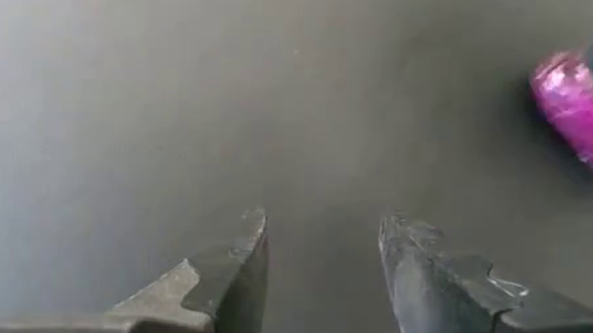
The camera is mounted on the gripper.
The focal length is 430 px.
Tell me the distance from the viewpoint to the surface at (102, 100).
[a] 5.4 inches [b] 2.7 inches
[a] 5.4 inches
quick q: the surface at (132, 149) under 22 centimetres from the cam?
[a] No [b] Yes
[b] Yes
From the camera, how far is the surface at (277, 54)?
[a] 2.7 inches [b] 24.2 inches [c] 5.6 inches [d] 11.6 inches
[c] 5.6 inches
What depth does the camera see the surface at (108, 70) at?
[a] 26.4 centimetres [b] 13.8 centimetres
[b] 13.8 centimetres
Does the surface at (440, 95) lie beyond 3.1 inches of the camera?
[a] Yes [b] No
[a] Yes
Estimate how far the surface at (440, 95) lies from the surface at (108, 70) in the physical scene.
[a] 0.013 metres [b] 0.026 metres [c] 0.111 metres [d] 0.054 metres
[c] 0.111 metres
